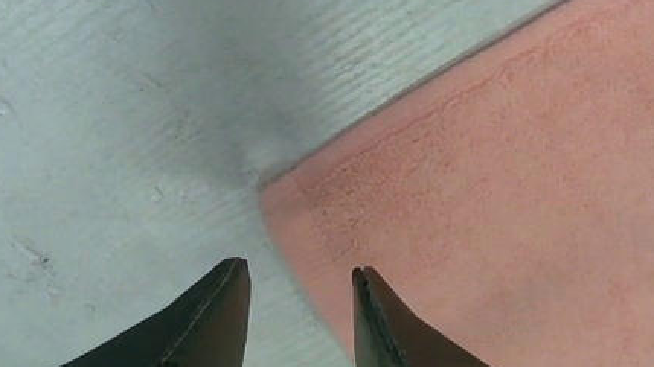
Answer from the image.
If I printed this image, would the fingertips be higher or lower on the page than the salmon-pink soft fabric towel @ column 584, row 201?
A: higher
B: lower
B
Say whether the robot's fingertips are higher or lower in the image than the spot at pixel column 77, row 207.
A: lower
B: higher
A
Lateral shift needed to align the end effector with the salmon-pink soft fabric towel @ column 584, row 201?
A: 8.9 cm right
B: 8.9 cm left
A
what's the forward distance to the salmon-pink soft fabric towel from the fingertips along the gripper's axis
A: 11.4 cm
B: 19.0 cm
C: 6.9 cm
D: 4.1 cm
D
